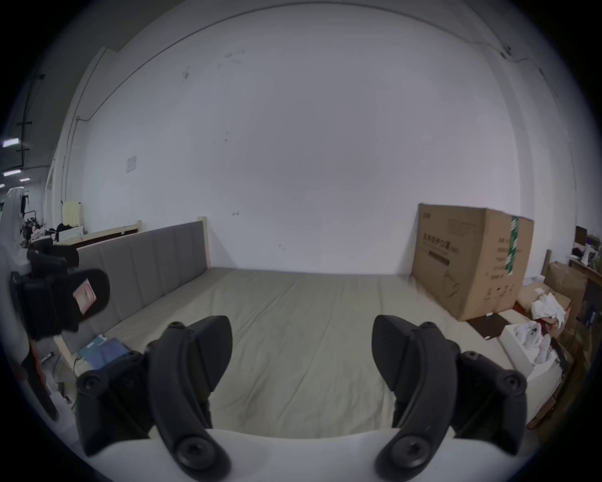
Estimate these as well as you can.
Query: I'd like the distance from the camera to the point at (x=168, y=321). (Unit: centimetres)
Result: 56.0
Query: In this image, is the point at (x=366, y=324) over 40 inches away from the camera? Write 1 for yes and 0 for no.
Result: 0
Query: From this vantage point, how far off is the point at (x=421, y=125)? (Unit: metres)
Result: 0.865
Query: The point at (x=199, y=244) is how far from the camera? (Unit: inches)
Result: 44.6
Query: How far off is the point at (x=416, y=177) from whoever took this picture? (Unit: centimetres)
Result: 96.3
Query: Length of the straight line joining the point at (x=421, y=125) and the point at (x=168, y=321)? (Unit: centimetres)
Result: 180.5
